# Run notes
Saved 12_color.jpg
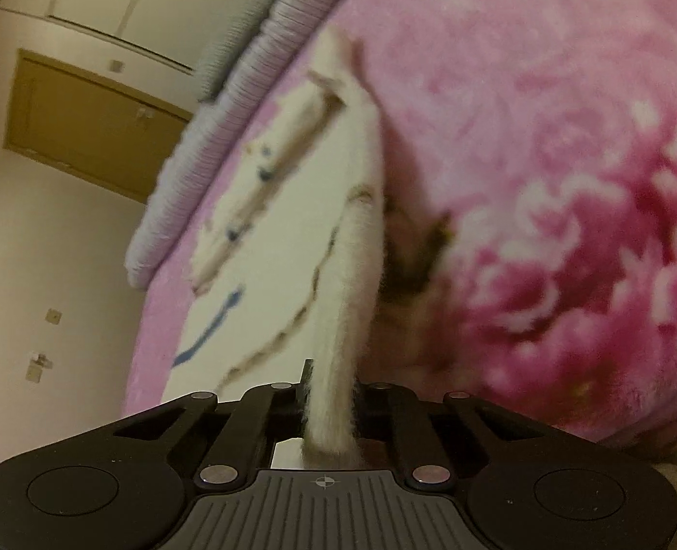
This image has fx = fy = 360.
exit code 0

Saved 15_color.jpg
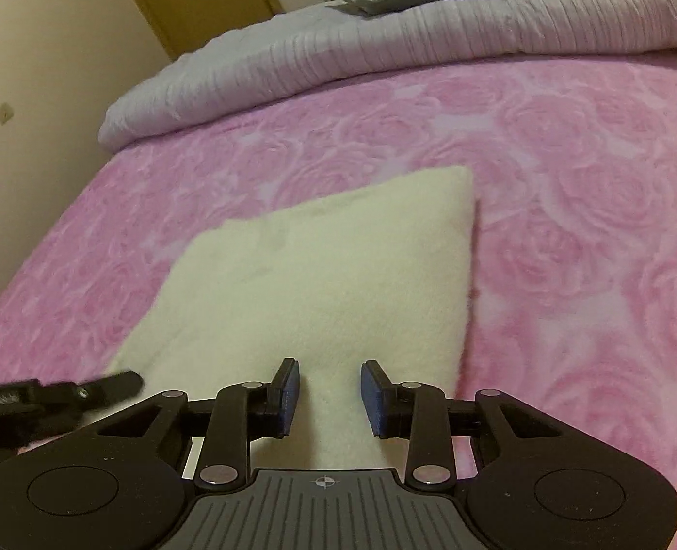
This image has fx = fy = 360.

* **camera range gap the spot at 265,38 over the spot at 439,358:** 1.7 ft
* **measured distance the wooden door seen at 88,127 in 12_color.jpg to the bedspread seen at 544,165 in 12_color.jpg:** 9.2 ft
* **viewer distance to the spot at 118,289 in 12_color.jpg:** 6.9 ft
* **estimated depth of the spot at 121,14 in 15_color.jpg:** 5.1 ft
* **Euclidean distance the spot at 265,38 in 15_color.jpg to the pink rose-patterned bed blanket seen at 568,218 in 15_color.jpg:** 2.4 ft
